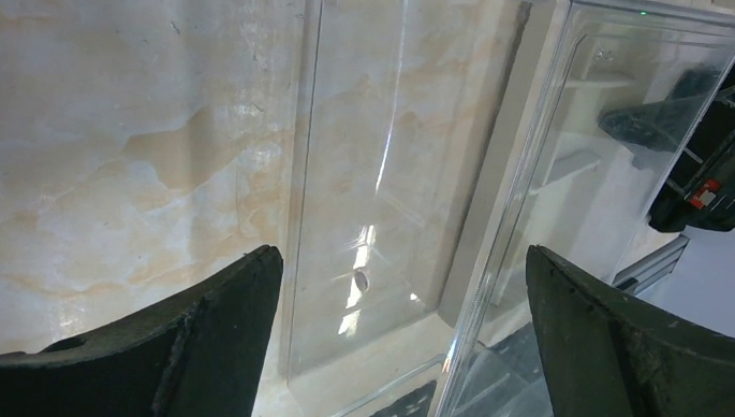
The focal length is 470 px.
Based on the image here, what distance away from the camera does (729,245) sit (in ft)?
2.43

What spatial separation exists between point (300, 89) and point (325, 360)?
0.18 m

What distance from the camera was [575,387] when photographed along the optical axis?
0.339 feet

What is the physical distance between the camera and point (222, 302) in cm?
10.5

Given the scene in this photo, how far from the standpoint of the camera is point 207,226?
0.641 feet

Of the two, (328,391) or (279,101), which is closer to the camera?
(279,101)

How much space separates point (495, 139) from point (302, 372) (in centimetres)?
18.5

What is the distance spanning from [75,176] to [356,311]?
17.4 cm

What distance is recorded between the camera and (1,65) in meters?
0.13

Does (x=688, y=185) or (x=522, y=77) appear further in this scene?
(x=688, y=185)

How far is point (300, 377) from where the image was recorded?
286 mm

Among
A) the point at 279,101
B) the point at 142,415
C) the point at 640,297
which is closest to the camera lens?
the point at 142,415

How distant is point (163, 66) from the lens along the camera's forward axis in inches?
6.11

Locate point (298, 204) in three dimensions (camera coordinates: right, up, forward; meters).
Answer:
(-0.031, 0.002, 0.218)

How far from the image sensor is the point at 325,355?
29.0cm

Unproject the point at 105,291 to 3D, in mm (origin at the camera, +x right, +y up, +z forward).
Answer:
(-99, -31, 183)

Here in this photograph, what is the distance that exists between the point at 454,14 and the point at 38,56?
16.4cm
